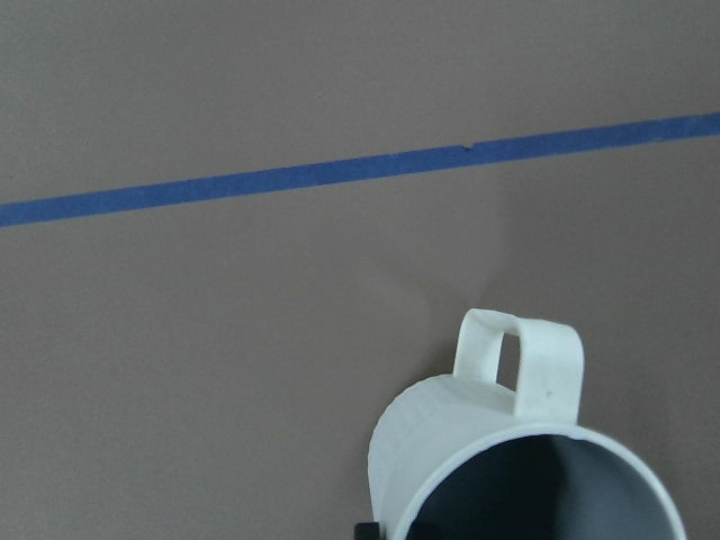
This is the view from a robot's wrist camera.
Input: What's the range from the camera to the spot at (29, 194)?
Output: Approximately 9.2 inches.
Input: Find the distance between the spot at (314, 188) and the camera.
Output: About 9.2 inches from the camera.
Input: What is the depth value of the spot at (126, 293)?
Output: Around 9.2 inches.
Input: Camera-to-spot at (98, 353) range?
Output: 9.3 inches, roughly.
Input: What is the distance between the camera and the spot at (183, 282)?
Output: Depth: 9.2 inches.
